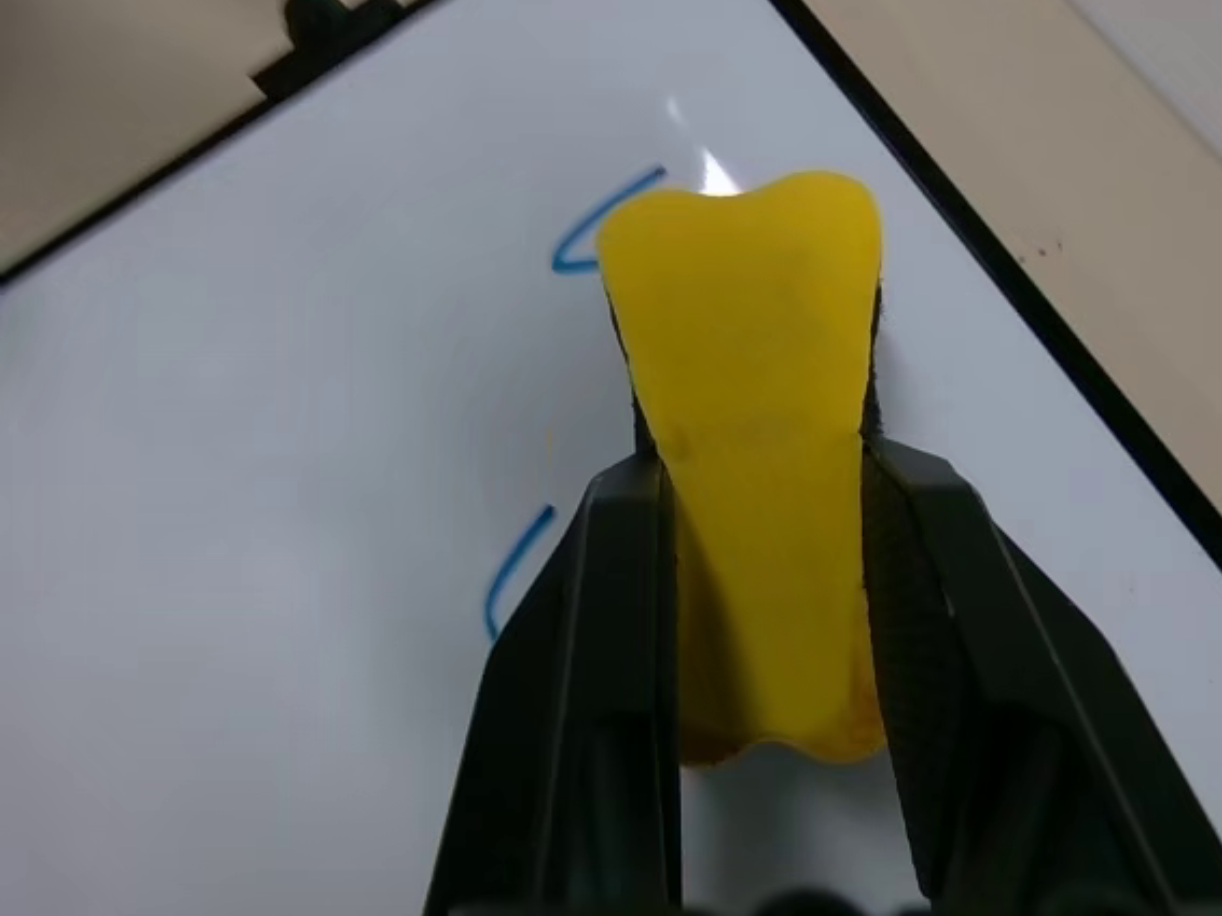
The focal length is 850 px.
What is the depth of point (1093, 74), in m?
0.18
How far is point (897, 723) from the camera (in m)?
0.08
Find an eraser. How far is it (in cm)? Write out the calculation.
Pixel: (744, 380)
Opposite edges: (738, 192), (748, 745)
Apparent size = √((748 − 738)² + (745 − 192)²) = 553 px
True size ≈ 6.4 cm
Distance = focal length × true size / apparent size = 850 × 6.4 / 553 = 9.8 cm
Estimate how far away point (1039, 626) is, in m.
0.07
